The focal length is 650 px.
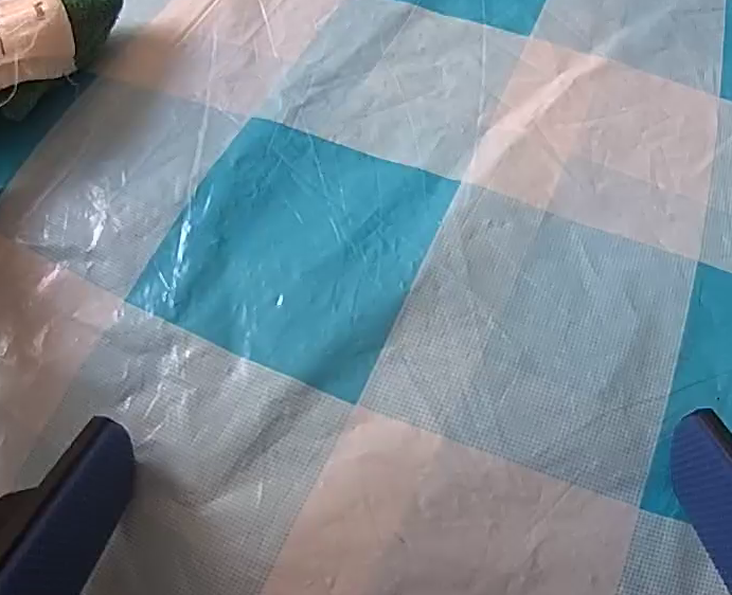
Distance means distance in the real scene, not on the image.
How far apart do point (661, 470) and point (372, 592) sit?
5.5 cm

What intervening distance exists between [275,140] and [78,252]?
5.3 cm

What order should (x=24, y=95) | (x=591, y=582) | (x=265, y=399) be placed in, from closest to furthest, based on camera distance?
(x=591, y=582) < (x=265, y=399) < (x=24, y=95)

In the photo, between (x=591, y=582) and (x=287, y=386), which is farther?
(x=287, y=386)

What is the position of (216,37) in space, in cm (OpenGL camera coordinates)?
(-4.3, 7.3, -17.1)

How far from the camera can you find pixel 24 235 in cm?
14.1

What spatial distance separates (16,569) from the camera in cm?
7.2

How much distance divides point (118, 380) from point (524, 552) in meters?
0.08

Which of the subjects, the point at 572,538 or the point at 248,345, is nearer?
the point at 572,538

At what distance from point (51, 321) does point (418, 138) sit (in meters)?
0.09

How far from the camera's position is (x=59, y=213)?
0.472ft

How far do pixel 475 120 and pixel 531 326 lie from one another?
0.06 metres

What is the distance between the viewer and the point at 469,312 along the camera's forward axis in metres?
0.13

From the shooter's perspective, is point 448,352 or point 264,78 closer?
point 448,352

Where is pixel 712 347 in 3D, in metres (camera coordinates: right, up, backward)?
(0.069, -0.011, -0.118)

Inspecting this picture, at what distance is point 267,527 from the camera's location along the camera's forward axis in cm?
10.8

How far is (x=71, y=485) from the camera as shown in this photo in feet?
0.29

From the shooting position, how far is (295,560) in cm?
10.4

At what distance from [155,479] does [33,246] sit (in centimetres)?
6.6

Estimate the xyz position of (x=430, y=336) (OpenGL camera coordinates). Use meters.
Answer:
(0.012, -0.007, -0.124)

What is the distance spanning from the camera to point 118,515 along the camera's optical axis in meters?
0.10

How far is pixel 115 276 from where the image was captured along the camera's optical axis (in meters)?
0.13

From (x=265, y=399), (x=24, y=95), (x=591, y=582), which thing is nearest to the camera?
(x=591, y=582)
